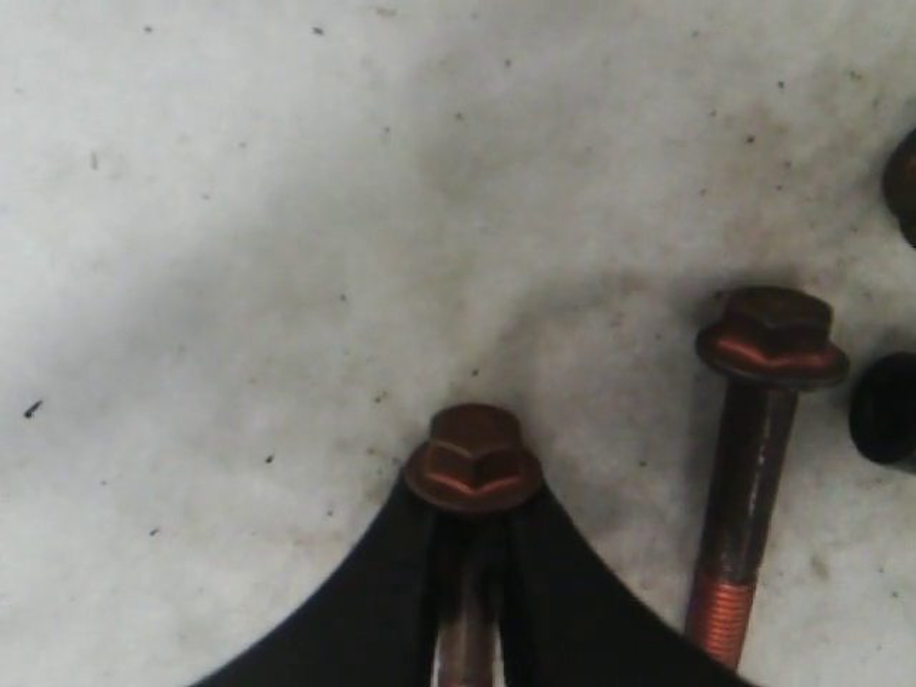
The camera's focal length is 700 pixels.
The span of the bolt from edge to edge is 17 millimetres.
